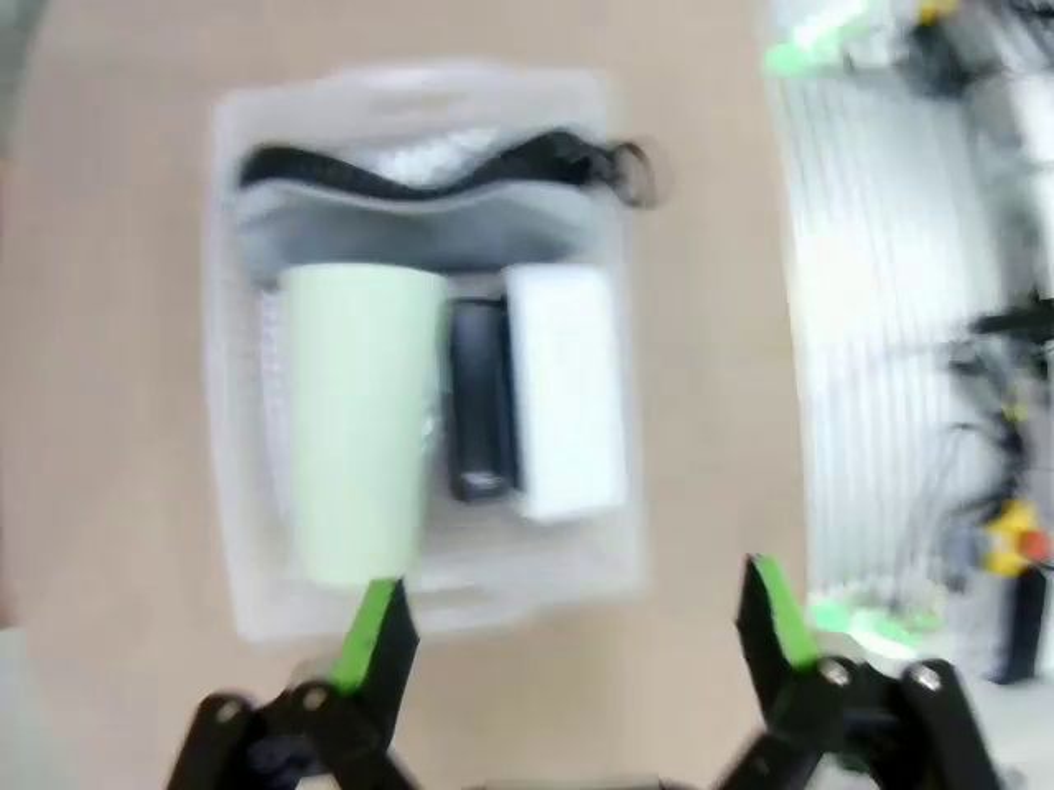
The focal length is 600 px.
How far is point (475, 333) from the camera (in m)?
0.31
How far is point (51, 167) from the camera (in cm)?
30.7
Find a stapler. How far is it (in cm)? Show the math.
Position in the image: (480, 420)
Opposite edges: (471, 299), (485, 501)
Apparent size = sqrt((485 - 471)^2 + (501 - 299)^2) = 202 px
Physical size: about 11.1 cm
Distance from the camera = focal length * physical size / apparent size = 600 * 11.1 / 202 = 33.0 cm
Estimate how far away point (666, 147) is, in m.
0.39
